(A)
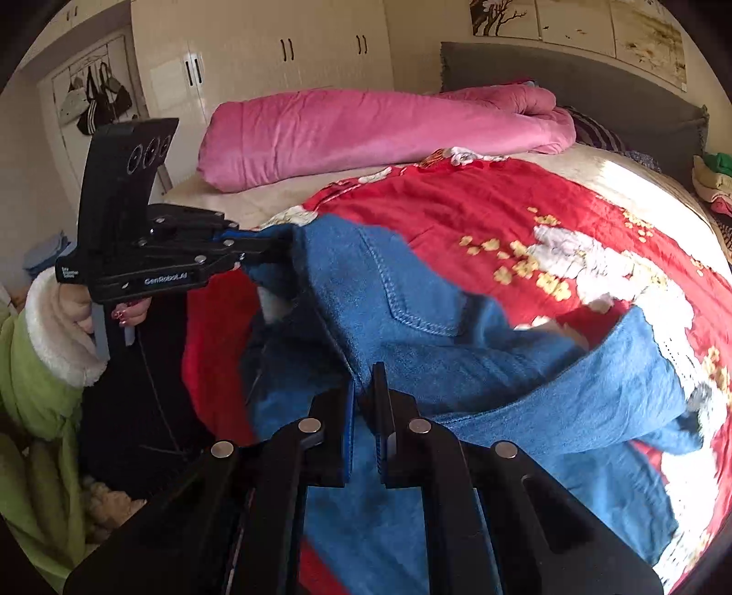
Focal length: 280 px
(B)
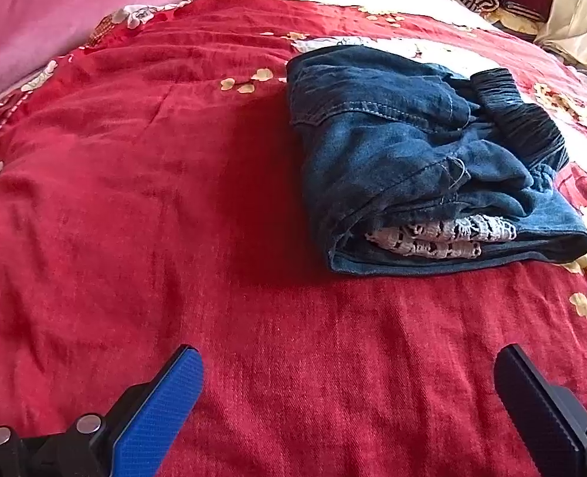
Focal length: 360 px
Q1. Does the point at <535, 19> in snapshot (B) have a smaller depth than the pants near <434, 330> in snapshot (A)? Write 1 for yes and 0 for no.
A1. 0

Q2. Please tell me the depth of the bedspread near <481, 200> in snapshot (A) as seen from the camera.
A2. 40.2cm.

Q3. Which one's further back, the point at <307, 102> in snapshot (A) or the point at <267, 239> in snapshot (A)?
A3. The point at <307, 102> in snapshot (A).

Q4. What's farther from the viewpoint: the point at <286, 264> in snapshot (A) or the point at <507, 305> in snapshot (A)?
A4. The point at <507, 305> in snapshot (A).

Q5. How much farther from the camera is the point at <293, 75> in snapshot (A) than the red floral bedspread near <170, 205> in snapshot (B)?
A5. 154.5cm.

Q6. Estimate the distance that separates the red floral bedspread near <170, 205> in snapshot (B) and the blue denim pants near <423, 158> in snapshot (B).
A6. 13.7cm.

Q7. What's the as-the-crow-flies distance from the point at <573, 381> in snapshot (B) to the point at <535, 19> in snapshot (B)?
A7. 191.2cm.

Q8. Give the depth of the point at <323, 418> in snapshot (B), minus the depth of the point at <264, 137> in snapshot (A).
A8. -42.0cm.

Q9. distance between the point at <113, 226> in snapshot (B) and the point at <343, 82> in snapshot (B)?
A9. 15.0cm.

